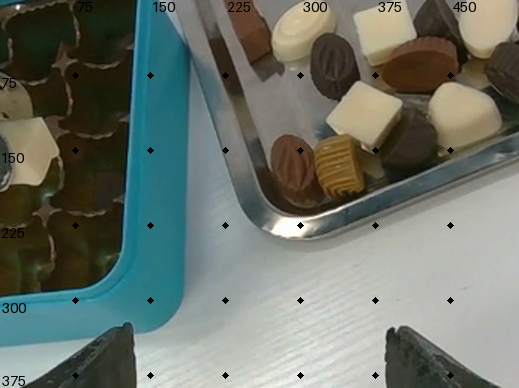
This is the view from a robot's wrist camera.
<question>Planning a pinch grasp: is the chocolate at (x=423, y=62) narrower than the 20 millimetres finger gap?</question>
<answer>no</answer>
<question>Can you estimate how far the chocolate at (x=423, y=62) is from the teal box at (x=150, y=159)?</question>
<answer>138 millimetres</answer>
